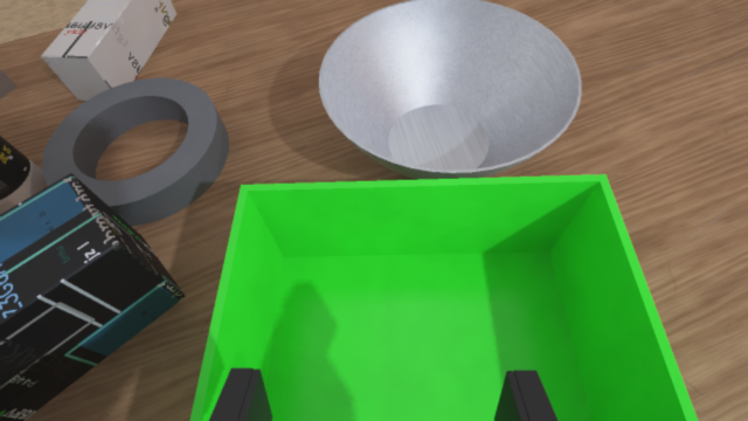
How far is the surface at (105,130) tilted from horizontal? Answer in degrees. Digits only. 90
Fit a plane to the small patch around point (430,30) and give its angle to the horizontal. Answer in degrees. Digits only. 60
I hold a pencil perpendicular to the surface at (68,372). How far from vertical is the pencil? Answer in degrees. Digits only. 90
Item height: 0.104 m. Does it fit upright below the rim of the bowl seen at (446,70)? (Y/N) N
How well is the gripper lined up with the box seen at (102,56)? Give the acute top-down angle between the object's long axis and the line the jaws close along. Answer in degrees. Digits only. 84
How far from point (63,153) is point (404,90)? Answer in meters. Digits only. 0.232
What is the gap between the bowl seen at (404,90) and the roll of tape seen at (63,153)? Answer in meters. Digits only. 0.087
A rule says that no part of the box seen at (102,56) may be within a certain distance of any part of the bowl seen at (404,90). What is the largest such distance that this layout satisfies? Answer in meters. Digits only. 0.184
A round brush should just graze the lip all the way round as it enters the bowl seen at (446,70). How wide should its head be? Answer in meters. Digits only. 0.141
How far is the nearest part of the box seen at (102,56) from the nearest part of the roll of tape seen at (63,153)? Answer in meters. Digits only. 0.014
